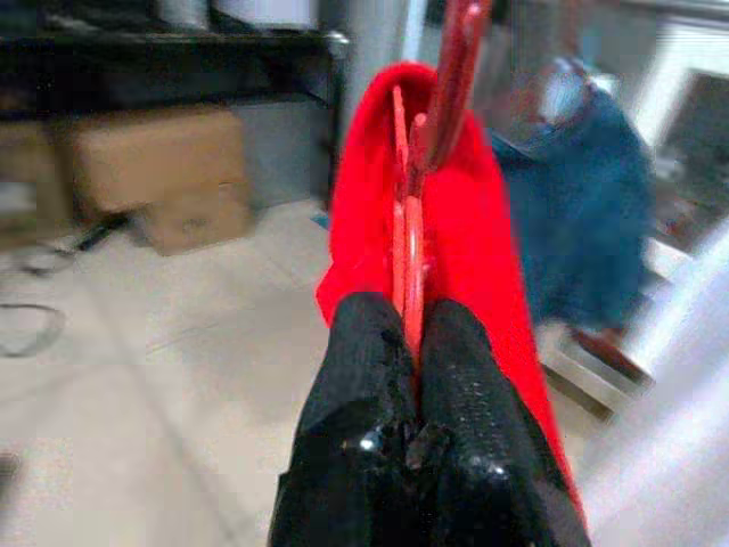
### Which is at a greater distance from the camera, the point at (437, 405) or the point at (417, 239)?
The point at (417, 239) sits farther back.

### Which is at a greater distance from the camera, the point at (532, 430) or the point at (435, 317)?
The point at (435, 317) sits farther back.

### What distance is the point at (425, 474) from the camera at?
It's about 0.057 m away.

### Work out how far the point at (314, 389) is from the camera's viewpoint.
I'd say 0.067 m.

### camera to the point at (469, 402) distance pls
Around 0.061 m.

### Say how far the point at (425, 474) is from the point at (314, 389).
It comes to 0.020 m.

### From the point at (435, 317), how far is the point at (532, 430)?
Straight line: 0.027 m.

